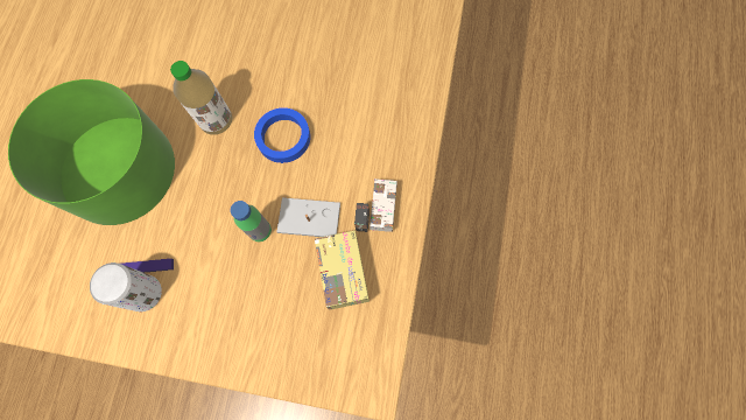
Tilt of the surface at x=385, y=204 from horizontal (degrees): 0
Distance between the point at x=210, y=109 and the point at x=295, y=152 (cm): 16.8
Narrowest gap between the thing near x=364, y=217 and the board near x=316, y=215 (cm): 3.4
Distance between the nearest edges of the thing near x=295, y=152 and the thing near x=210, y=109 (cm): 5.8
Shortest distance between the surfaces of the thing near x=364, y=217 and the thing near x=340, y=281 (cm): 1.1
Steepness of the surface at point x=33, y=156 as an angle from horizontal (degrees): 89
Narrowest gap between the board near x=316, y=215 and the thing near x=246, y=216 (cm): 1.2
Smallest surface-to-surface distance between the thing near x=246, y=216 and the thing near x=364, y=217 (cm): 15.5
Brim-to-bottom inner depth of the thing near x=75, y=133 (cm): 14.0
